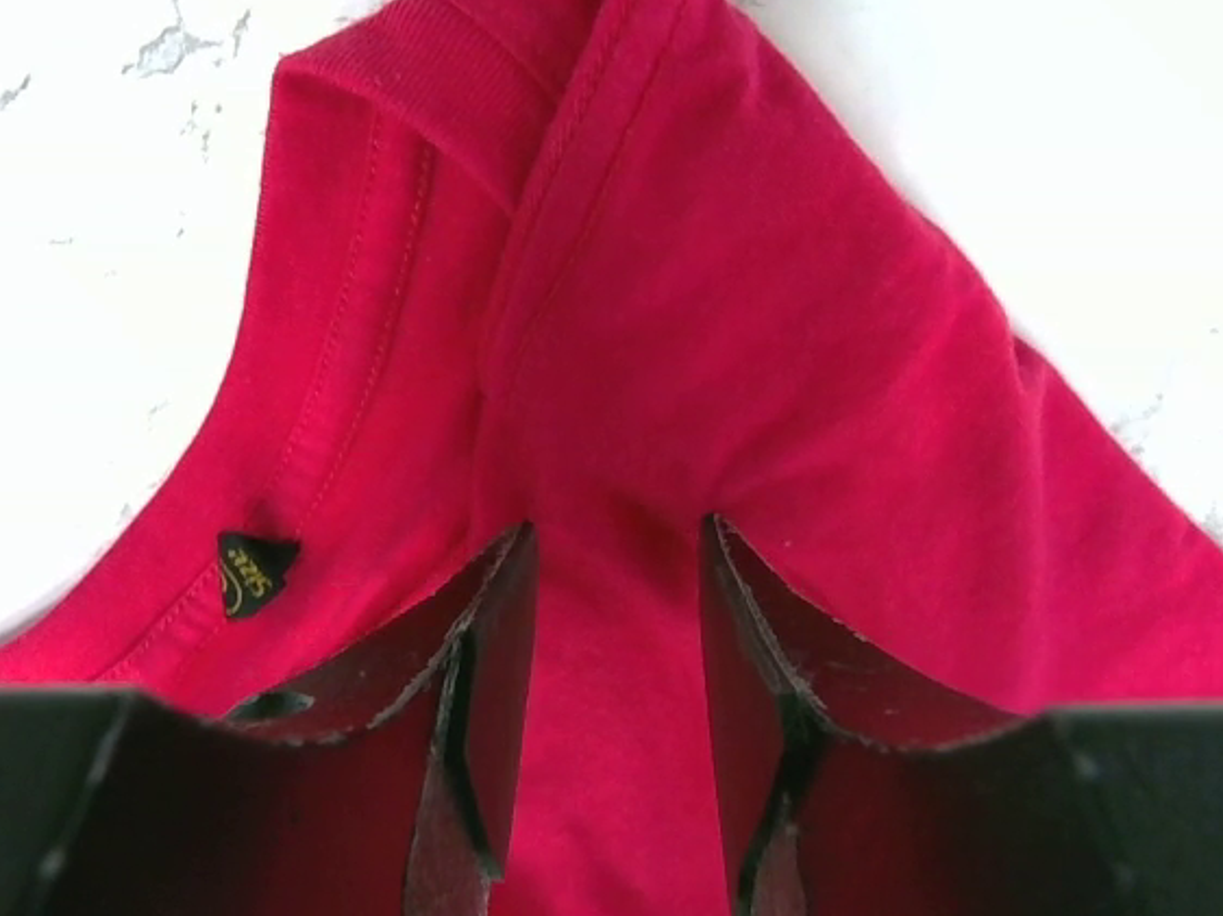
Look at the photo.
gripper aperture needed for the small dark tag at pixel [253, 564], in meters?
0.010 meters
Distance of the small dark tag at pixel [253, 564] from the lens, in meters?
0.143 meters
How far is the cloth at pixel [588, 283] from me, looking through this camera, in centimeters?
13.4 centimeters
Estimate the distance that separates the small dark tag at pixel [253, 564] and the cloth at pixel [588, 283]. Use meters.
0.073 meters
